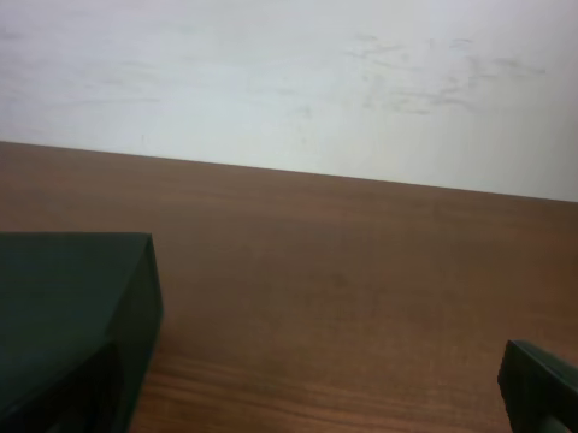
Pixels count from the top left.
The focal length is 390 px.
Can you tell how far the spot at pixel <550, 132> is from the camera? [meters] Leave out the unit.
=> 0.540
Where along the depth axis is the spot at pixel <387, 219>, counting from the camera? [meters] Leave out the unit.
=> 0.507
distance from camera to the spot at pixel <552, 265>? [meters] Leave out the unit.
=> 0.428
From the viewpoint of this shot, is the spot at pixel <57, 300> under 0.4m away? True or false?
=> True
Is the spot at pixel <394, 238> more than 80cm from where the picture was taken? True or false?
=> False
